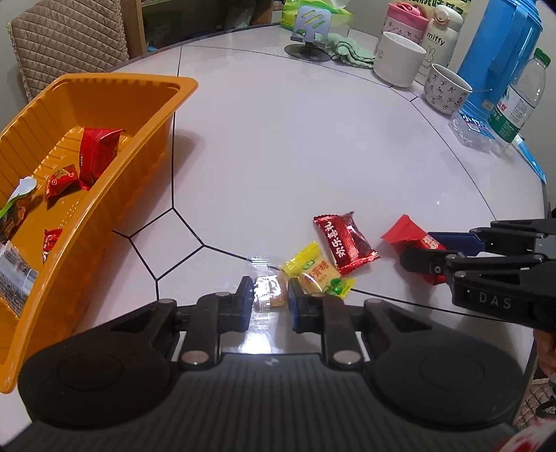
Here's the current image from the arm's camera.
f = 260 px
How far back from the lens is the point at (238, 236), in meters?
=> 0.198 m
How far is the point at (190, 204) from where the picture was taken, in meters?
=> 0.209 m
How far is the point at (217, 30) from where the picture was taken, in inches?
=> 40.6 in
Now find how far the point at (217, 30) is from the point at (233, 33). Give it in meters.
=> 0.825 m
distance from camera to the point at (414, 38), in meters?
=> 0.369 m
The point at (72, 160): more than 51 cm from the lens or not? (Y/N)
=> N
